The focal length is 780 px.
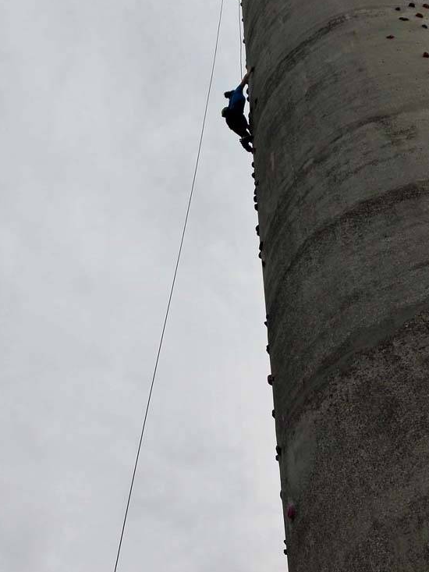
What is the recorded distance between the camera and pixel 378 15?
6.94 metres

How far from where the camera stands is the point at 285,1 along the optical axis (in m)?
8.08

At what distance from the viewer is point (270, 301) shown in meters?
5.74

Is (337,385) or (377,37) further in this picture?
(377,37)

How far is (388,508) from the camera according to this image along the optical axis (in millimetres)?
3654

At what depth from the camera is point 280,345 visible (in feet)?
17.2

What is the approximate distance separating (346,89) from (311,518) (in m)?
3.40

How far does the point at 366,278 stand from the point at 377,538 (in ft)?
5.14

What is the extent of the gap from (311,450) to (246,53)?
5.75 meters

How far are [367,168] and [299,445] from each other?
1.94m

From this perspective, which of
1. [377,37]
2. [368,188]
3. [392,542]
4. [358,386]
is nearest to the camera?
[392,542]

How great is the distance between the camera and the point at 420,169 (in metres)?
5.04

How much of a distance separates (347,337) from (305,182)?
5.43 feet

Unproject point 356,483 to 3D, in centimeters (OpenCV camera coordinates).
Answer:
(69, 96, 390)

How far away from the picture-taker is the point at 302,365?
15.7ft

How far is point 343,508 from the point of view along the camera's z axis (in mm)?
3901

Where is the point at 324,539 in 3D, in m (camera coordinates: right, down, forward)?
(0.55, 1.26, 3.97)

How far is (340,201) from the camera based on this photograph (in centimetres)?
527

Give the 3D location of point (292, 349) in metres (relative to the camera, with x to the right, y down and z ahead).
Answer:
(0.49, 0.40, 4.99)

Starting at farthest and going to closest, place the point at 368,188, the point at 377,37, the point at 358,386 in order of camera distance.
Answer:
the point at 377,37
the point at 368,188
the point at 358,386

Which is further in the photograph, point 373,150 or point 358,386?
point 373,150

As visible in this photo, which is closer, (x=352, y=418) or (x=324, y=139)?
(x=352, y=418)

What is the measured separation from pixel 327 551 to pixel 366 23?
15.4 feet
